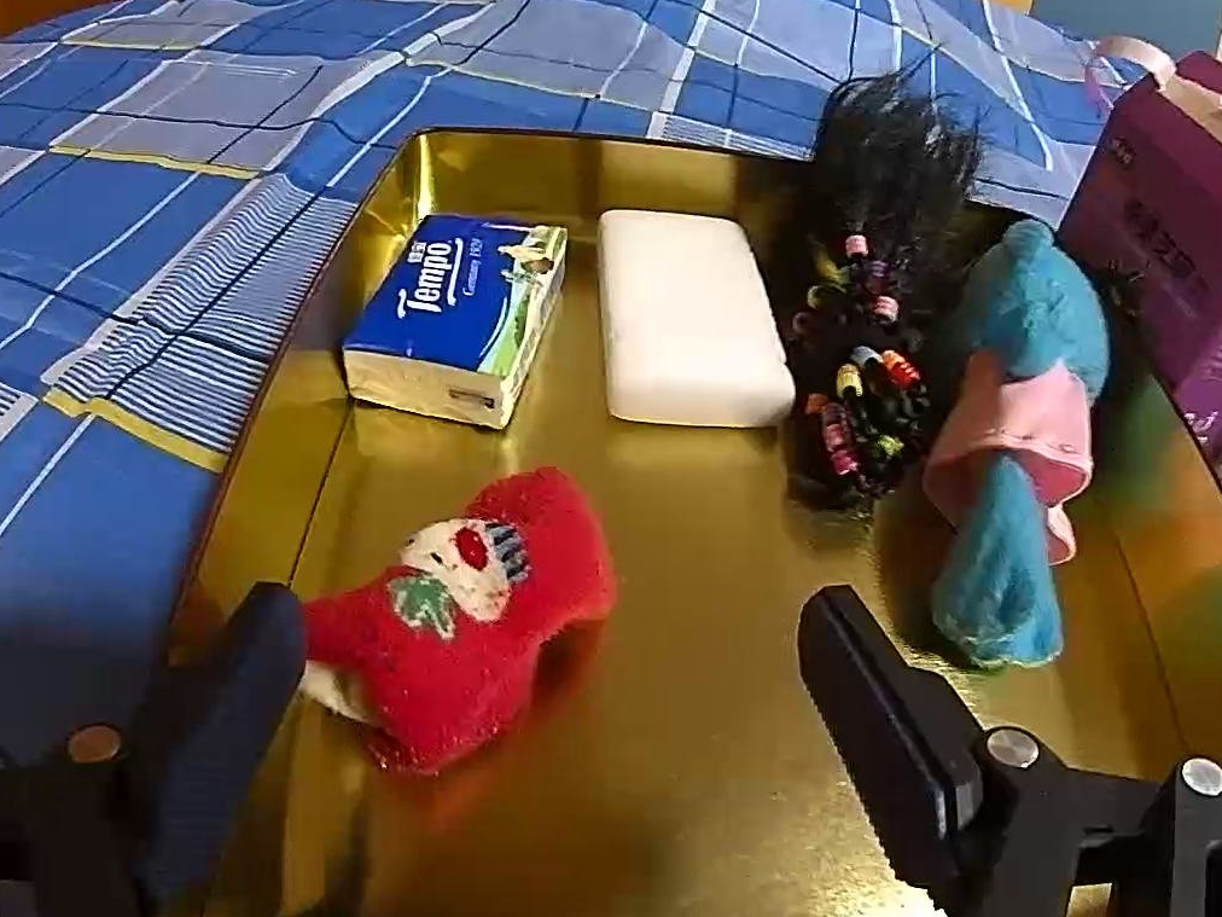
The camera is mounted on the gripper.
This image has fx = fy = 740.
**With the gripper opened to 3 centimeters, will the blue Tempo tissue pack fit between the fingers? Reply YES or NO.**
NO

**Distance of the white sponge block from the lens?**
About 23.5 centimeters

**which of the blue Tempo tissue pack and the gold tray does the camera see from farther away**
The blue Tempo tissue pack

